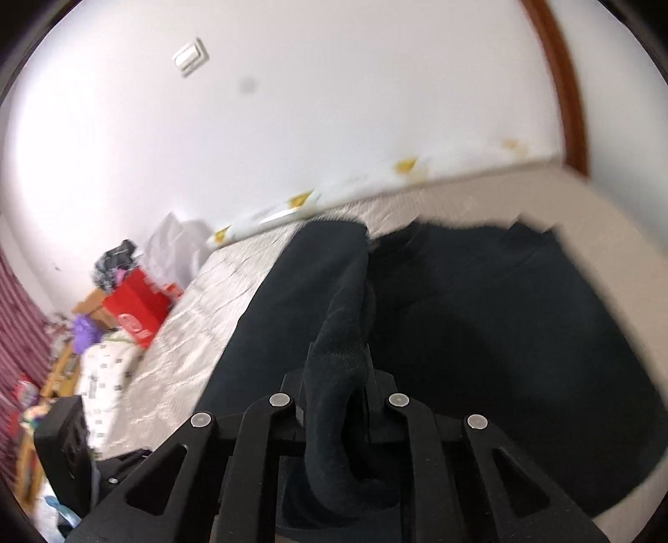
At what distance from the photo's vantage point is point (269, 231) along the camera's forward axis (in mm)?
578

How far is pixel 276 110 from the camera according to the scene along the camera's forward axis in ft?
1.53

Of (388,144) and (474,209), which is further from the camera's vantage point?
(388,144)

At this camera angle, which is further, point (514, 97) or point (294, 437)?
point (514, 97)

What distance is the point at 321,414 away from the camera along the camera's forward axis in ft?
0.26

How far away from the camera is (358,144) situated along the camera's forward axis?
0.50 meters

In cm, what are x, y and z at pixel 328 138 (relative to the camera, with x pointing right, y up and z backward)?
(-2.4, 31.8, -50.3)

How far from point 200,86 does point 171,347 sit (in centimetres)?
59.0

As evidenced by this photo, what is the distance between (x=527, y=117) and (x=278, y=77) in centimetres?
57.5

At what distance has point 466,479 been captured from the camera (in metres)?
0.05

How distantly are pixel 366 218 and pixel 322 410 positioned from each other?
40.8 centimetres

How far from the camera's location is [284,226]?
1.860ft

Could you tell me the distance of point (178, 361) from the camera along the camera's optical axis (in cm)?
30.6

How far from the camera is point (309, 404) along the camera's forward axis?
0.277 feet

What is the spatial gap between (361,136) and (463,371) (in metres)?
0.50

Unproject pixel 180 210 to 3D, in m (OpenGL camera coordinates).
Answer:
(-0.466, 0.215, -0.632)

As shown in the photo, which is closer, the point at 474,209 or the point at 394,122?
the point at 474,209
